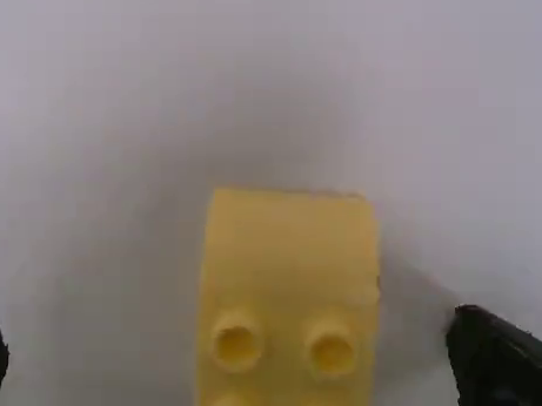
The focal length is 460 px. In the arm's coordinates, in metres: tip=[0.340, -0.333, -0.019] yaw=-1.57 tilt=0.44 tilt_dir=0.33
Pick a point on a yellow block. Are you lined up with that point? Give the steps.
Yellow block: pixel (289, 295)
Going straight down, the gripper lands at: (227, 333)
Offset right in the picture ≈ 0.013 m
Offset up in the picture ≈ 0.015 m
Picture right, in the arm's axes = (cos(yaw), sin(yaw)) = (cos(-1.57), sin(-1.57)) = (0.001, -1.000)
Picture up, in the arm's axes = (-sin(yaw), cos(yaw)) = (1.000, 0.001)
Move = offset right · picture right + offset up · picture up = 0.013 · (0.001, -1.000) + 0.015 · (1.000, 0.001) = (0.015, -0.013) m
Goal = tip + move = (0.340, -0.333) + (0.015, -0.013) = (0.355, -0.346) m
Distance to move = √(0.015² + (-0.013)²) = 0.01985 m
Lined up (within 0.02 m)? 0.01985 < 0.02, so yes
